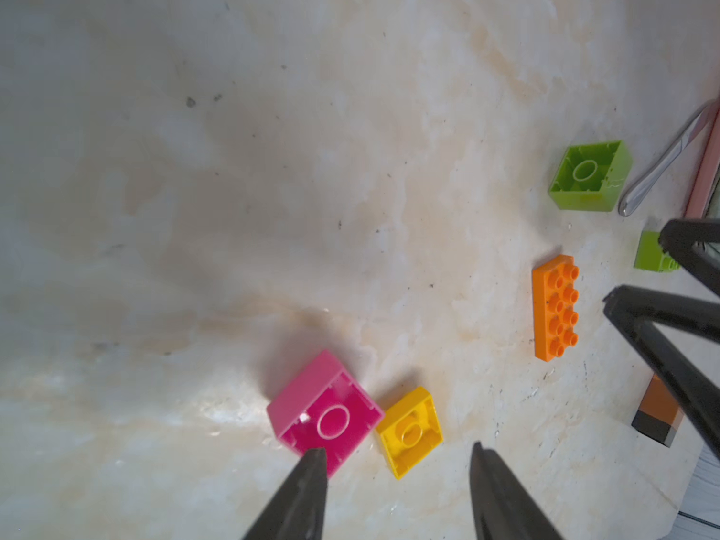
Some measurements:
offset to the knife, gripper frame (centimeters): 19.1 right, 2.8 up, 19.2 forward
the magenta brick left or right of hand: left
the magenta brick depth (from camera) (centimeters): 12.2
